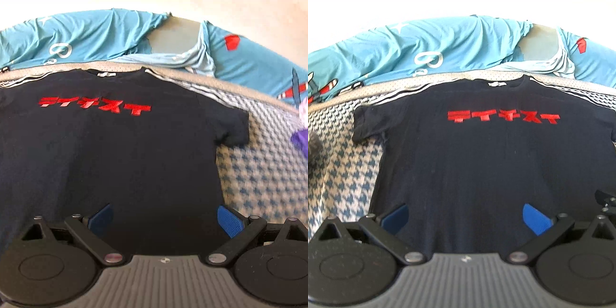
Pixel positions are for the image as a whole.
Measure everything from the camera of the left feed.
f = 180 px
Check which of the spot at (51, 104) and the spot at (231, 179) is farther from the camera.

the spot at (51, 104)

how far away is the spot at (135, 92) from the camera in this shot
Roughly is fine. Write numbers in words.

three hundred twenty-five millimetres

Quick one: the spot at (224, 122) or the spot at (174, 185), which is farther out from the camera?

the spot at (224, 122)

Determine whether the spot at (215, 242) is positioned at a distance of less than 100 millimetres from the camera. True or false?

false

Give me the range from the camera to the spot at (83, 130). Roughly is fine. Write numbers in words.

two hundred forty-eight millimetres

